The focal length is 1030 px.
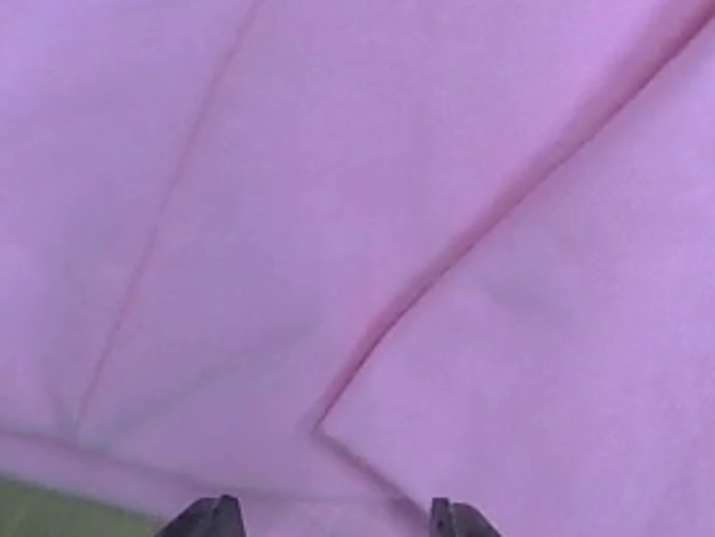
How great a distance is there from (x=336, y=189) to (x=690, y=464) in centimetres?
8.7

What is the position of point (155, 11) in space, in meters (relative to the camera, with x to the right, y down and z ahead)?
(-0.033, -0.042, 0.177)

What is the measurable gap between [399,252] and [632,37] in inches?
2.16

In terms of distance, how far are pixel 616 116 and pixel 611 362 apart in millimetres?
46

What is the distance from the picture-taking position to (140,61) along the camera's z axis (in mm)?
178

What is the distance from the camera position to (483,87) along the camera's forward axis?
0.598 ft

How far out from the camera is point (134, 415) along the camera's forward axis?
186 mm

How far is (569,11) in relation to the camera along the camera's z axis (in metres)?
0.181

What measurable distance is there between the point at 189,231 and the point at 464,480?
7.0cm

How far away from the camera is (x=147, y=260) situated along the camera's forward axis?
0.600ft

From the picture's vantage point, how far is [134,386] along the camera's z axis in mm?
184

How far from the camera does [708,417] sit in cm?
19.6

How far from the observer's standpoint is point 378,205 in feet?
0.607

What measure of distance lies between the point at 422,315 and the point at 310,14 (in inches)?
2.19

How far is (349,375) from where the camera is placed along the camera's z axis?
191mm

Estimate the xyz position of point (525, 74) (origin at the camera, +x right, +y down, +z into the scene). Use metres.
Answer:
(0.029, -0.033, 0.183)

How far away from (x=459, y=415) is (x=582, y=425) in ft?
0.080

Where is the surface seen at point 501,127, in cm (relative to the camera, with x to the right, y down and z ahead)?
(2.5, -2.4, 18.4)
